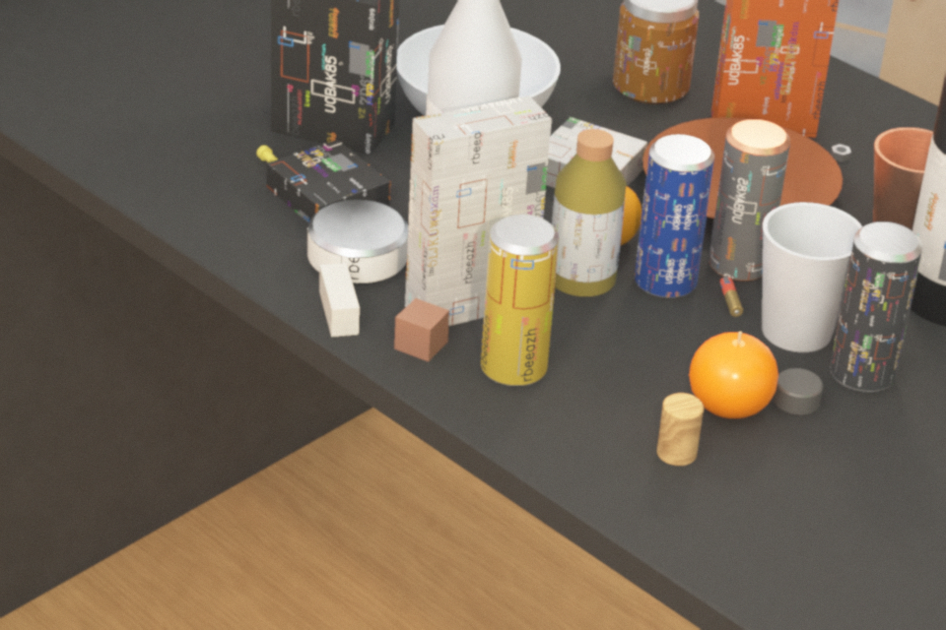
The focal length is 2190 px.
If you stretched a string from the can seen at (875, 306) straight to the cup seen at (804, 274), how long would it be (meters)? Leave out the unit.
0.07
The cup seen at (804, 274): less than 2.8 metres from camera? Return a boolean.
True
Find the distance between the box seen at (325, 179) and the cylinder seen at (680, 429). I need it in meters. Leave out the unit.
0.45
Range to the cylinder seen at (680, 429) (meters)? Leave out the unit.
1.64
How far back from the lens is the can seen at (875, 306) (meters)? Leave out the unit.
1.70
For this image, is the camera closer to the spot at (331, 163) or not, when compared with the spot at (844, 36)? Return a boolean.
True
